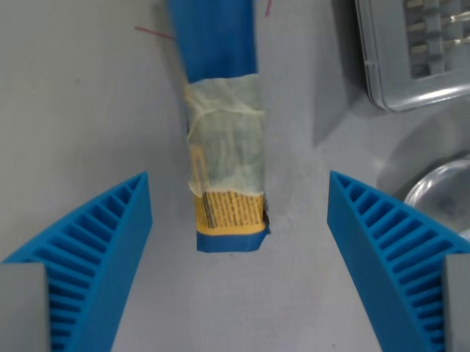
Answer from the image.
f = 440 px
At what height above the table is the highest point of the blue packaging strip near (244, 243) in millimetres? 31
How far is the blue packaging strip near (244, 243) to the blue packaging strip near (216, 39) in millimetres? 97
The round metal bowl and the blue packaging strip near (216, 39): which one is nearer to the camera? blue packaging strip
